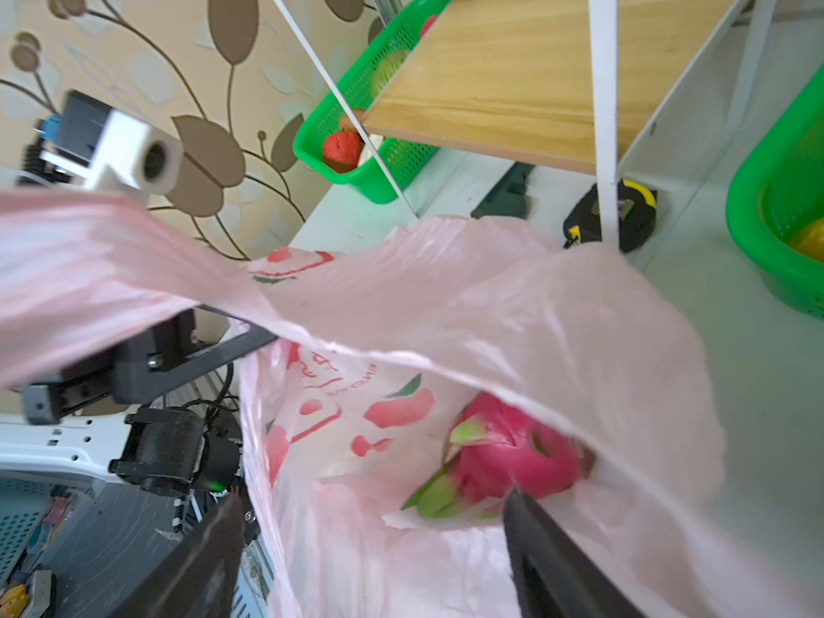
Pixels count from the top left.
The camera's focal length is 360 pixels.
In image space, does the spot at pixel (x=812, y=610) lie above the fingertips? No.
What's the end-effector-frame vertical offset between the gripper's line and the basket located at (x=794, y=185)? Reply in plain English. Jog 2 in up.
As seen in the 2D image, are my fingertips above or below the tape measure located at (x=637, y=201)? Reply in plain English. In the 2D image, the fingertips are below the tape measure located at (x=637, y=201).
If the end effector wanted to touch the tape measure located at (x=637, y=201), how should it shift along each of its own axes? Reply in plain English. 10 in to the right, 1 in up and 11 in forward to get there.
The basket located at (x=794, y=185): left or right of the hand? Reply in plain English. Right.
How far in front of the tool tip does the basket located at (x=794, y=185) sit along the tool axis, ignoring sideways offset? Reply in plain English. The basket located at (x=794, y=185) is 8 in ahead.
